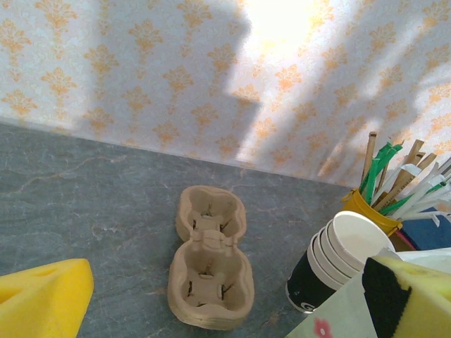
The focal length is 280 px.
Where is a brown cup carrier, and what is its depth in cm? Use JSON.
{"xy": [210, 288], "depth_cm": 37.7}
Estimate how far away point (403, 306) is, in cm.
7.3
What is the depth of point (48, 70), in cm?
50.2
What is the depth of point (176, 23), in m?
0.478
